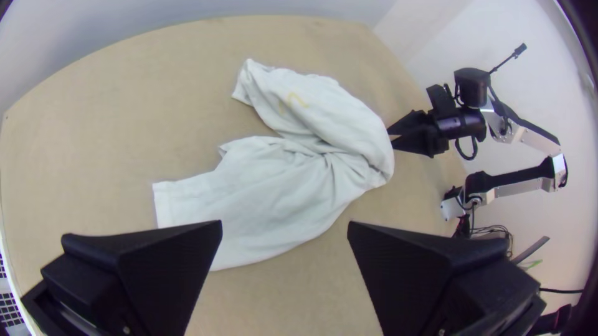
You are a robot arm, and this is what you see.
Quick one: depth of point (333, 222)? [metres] 0.320m from the camera.
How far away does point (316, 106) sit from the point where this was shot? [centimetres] The camera is 29.7cm from point (316, 106).
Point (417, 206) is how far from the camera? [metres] Estimated at 0.408m.
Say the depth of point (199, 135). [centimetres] Approximately 29.2cm.
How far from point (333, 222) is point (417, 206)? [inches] My estimate is 9.4in.
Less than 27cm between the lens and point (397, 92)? no
